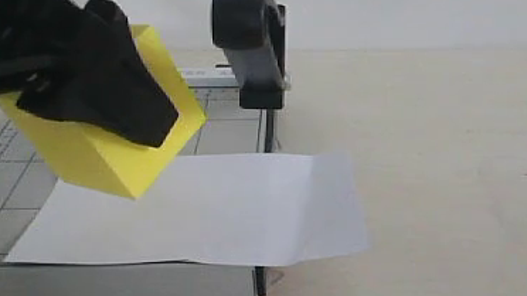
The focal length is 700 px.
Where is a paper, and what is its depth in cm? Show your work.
Pixel: (245, 208)
Opposite edges: (43, 209), (360, 209)
Apparent span = 360 − 43 = 317 px
Physical span ≈ 18.0 cm
Distance from the camera = focal length × physical span ÷ apparent span = 700 × 18.0 ÷ 317 = 39.7 cm
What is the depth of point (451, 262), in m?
0.42
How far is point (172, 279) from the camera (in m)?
0.36
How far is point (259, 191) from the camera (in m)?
0.41
